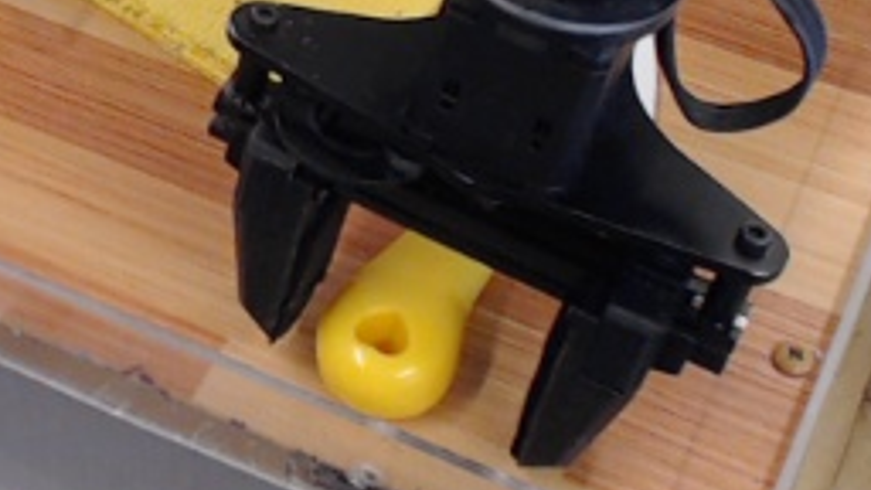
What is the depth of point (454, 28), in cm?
33.4
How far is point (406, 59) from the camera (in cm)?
36.7
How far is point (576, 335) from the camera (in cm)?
35.7
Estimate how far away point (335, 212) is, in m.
0.398
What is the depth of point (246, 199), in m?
0.380
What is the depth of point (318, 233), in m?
0.390
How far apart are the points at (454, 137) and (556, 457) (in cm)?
7.3
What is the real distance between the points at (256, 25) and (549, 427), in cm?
9.1
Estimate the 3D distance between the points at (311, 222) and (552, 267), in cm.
4.4
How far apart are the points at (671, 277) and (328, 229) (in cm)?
7.2
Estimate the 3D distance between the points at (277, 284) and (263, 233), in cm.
1.4
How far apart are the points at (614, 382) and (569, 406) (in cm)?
1.3
